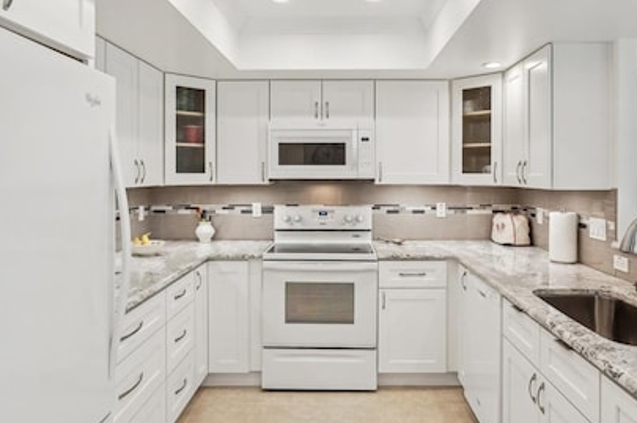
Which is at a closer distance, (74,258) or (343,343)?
(74,258)

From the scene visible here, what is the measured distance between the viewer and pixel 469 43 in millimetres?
2434

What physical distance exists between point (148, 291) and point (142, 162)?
1121mm

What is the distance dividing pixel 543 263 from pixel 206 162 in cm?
239

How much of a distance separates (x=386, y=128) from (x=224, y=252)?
1476mm

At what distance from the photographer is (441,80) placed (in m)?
3.40

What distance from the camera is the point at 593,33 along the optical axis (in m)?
2.25

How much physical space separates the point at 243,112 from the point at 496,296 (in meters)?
2.22

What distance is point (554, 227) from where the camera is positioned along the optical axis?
270cm

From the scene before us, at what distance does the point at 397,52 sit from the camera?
3.12 metres

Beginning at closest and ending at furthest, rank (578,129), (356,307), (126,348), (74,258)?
(74,258) → (126,348) → (578,129) → (356,307)

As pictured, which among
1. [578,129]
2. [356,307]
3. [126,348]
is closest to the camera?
[126,348]

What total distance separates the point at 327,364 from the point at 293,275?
0.61 m

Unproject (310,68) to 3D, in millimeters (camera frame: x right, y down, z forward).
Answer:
(-49, -985, 3156)

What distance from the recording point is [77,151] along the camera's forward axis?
3.83 feet

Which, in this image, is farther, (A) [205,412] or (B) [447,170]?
(B) [447,170]

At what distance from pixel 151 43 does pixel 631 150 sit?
2626 millimetres

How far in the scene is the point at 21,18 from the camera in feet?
4.11

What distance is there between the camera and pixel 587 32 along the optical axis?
7.29 feet

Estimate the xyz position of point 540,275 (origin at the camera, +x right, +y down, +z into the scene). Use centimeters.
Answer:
(114, 33, 233)

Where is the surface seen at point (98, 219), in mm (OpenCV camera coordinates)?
(-589, 19, 1282)

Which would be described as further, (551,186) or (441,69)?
(441,69)

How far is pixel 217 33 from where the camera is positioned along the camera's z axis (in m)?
2.66
